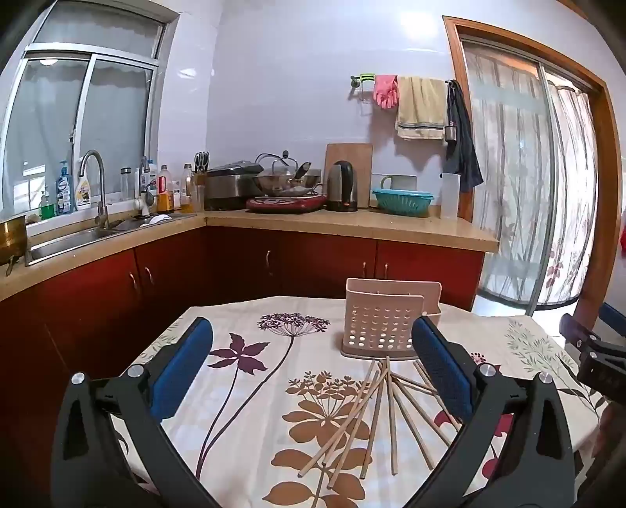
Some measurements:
<question>Estimate how far from the lens the surface at (x=509, y=244) is. In centimeters, please.</question>
<answer>117.8 cm</answer>
<question>Tell me whether the surface at (x=498, y=202) is closer to the camera than the surface at (x=304, y=268).</question>
<answer>No</answer>
<question>If I'm looking through this camera, how far away is the surface at (x=341, y=400), in centimeters?</question>
<answer>33.6 cm</answer>
<question>Determine whether the surface at (x=216, y=310) or the surface at (x=232, y=205) is closer to the camera.</question>
<answer>The surface at (x=216, y=310)</answer>
<question>i need the depth for the surface at (x=332, y=106)
In centimeters, please.</question>
<answer>119.8 cm</answer>
<question>What is the direct line distance between the surface at (x=232, y=205) and the surface at (x=341, y=400), in centimeters?</question>
<answer>102.3 cm</answer>
<question>What distance separates the surface at (x=304, y=268) from the surface at (x=332, y=106), in centimeters?</question>
<answer>96.2 cm</answer>
